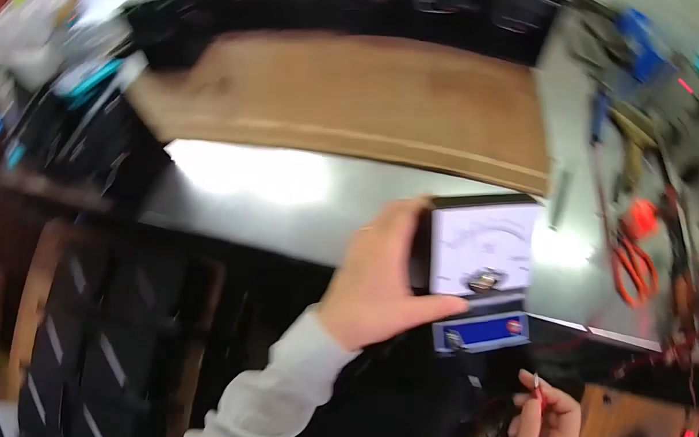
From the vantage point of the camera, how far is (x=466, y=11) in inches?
17.08

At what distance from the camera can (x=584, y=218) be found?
35.8 cm

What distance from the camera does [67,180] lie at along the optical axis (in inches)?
14.75

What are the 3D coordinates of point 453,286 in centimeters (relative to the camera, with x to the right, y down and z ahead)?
(8.6, 5.5, 28.1)

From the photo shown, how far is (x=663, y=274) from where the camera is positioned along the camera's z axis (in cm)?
33.5

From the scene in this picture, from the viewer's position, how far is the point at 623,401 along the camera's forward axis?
353mm

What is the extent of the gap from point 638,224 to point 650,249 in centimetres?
7.7

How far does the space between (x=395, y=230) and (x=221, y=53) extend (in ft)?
1.279

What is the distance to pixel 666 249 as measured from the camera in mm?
343

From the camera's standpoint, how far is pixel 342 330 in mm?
250

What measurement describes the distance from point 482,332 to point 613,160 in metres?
0.340

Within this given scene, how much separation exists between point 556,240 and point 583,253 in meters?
0.039

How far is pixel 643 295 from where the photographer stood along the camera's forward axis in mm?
311

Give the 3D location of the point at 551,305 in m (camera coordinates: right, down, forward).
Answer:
(0.203, 0.081, 0.304)

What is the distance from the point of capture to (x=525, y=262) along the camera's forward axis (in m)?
0.283

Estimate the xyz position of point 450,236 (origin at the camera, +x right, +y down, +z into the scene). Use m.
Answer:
(0.078, 0.012, 0.264)
